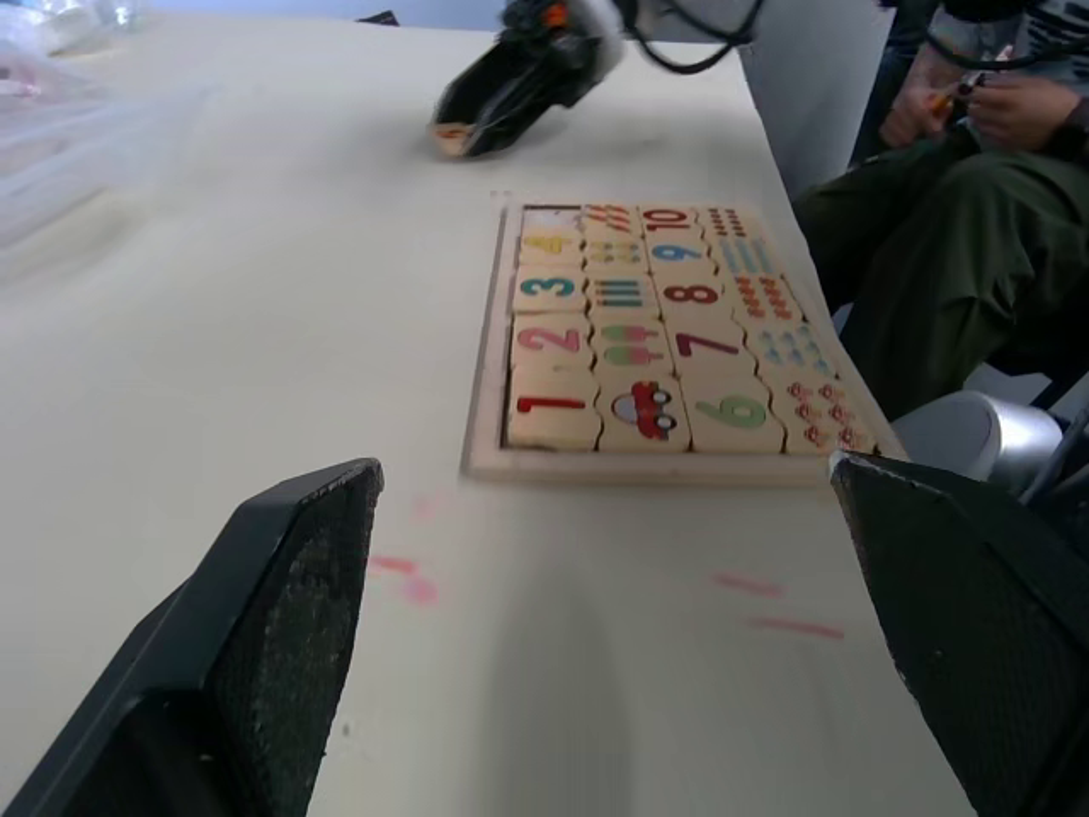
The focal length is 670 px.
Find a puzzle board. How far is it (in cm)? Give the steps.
Position in the image: (655, 353)
Opposite edges: (482, 340), (841, 345)
Size in pixels = √((841 - 482)² + (345 - 340)²) = 359 px
Actual size ≈ 13.1 cm
Distance = focal length × actual size / size in pixels = 670 × 13.1 / 359 = 24.4 cm
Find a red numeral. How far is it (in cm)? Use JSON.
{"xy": [686, 341], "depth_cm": 24.1}
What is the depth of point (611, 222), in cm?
32.3
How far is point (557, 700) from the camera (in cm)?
14.0
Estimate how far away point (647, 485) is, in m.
0.191
